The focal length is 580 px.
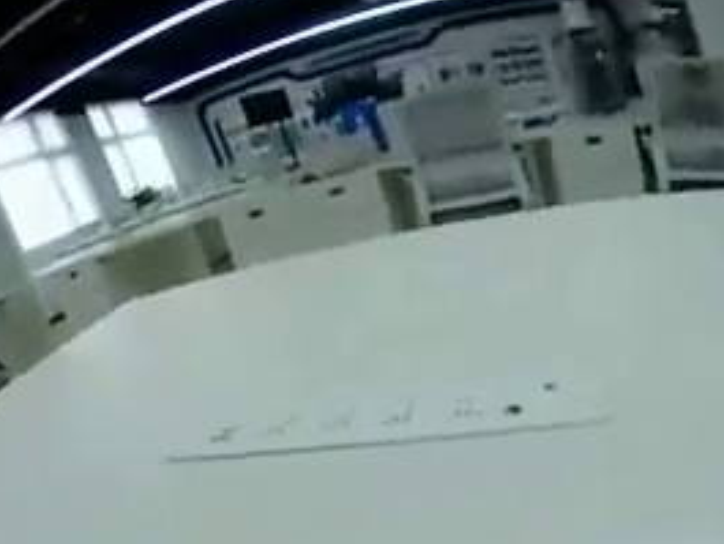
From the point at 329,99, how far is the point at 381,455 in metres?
5.407

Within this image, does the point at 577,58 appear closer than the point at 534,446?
No

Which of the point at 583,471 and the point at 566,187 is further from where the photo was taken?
the point at 566,187

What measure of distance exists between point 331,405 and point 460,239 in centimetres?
44.3

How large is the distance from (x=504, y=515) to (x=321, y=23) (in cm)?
659.6

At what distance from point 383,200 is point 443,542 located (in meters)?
2.276

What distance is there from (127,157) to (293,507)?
22.092 ft

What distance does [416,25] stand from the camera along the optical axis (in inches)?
271.19

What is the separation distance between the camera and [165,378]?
53.7 cm

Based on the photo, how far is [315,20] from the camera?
6130 mm

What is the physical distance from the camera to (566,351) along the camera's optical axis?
0.389 m

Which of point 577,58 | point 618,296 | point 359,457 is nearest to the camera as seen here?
point 359,457

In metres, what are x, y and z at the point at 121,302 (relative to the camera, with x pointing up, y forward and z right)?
(-0.139, 2.956, -1.306)

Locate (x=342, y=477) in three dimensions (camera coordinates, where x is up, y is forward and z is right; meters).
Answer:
(-0.111, 0.301, -0.008)

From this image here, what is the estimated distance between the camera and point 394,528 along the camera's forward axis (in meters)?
0.247

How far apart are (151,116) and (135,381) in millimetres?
6884

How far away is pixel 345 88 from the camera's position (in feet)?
17.536

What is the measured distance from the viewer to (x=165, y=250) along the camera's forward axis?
131.40 inches

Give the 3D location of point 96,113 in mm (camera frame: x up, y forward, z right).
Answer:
(1976, 5983, -2826)

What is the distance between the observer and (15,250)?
4.004m

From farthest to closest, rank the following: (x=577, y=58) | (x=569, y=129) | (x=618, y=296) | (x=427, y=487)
(x=577, y=58) → (x=569, y=129) → (x=618, y=296) → (x=427, y=487)

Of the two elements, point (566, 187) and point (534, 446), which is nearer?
point (534, 446)

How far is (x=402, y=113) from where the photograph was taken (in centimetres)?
230.4
